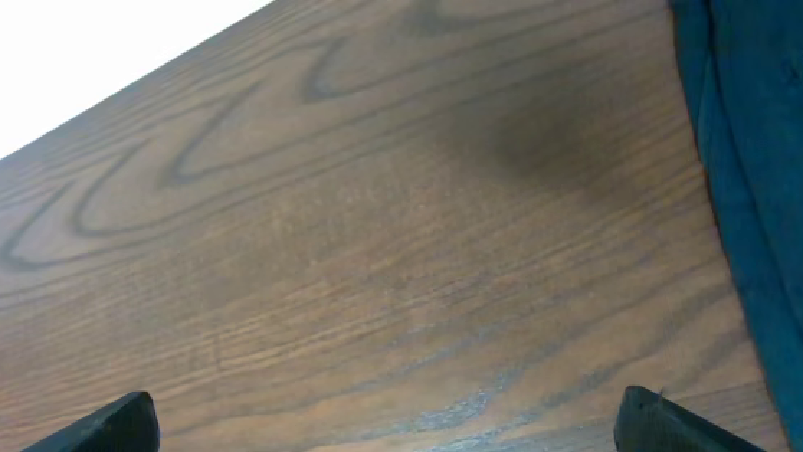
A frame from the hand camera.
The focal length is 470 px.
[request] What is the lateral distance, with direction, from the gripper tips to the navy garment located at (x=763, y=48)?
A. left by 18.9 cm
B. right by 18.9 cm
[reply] B. right by 18.9 cm
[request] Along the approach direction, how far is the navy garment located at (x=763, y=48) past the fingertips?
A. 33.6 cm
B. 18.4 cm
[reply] B. 18.4 cm
